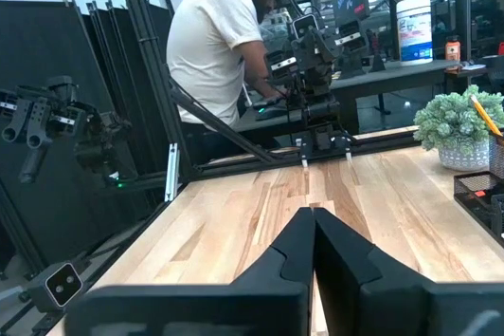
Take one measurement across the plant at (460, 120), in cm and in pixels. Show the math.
Real size ≈ 10.2 cm
Endpoints: (442, 95), (477, 143)
Apparent size = √((477 − 442)² + (143 − 95)²) = 59 px
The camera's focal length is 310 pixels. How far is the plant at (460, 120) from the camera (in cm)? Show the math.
Distance = focal length × real size / apparent size = 310 × 10.2 / 59 = 53.6 cm
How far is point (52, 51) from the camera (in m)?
2.020
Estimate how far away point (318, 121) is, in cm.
73.4
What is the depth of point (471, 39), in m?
2.563
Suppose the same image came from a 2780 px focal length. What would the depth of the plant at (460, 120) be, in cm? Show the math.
Distance = focal length × real size / apparent size = 2780 × 10.2 / 59 = 480.6 cm
